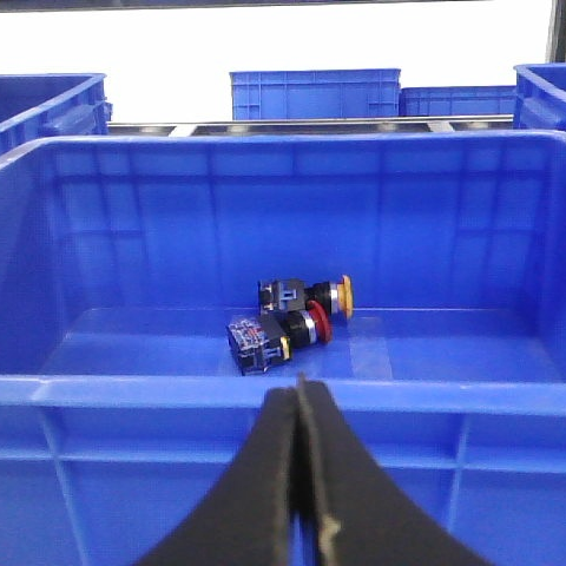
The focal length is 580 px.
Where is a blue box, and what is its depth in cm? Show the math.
Position in the image: (356, 93)
Edge pixels: (233, 96), (399, 92)
Apparent size = √((399 - 233)² + (96 - 92)²) = 166 px
Actual size ≈ 36.9 cm
Distance from the camera = focal length × actual size / apparent size = 580 × 36.9 / 166 = 128.9 cm
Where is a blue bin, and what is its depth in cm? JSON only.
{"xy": [84, 268], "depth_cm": 50.0}
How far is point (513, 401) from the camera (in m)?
0.18
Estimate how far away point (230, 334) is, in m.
0.45
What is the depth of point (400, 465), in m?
0.19
